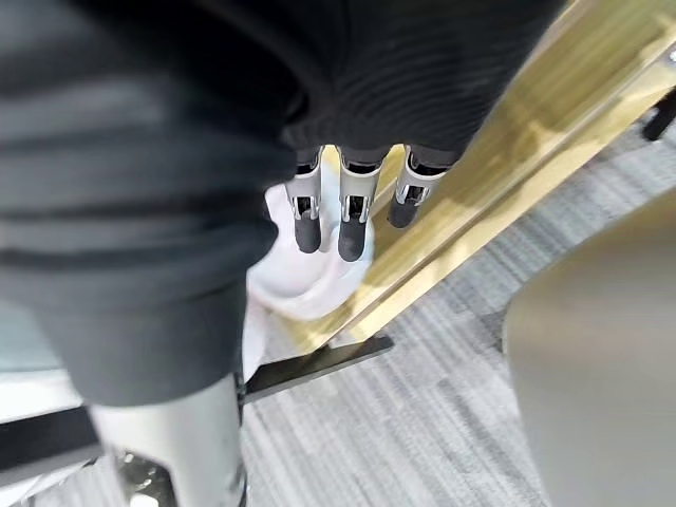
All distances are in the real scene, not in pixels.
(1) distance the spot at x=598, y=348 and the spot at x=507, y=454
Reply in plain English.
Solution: The distance from the spot at x=598, y=348 to the spot at x=507, y=454 is 0.542 metres.
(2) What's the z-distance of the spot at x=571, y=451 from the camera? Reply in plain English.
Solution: Measured from the camera, the spot at x=571, y=451 is 0.124 metres away.
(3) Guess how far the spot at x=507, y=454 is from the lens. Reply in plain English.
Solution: The scene depth at the spot at x=507, y=454 is 0.536 metres.
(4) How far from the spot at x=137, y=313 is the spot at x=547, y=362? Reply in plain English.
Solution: The real-world distance between the spot at x=547, y=362 and the spot at x=137, y=313 is approximately 0.157 metres.
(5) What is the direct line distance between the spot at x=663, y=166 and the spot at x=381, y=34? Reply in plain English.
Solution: The distance of the spot at x=663, y=166 from the spot at x=381, y=34 is about 0.659 metres.
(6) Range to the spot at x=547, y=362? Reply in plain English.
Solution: Looking through the camera, the spot at x=547, y=362 is about 0.138 metres away.
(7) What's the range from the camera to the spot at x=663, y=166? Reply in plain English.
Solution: The spot at x=663, y=166 lies at roughly 0.465 metres from the camera.
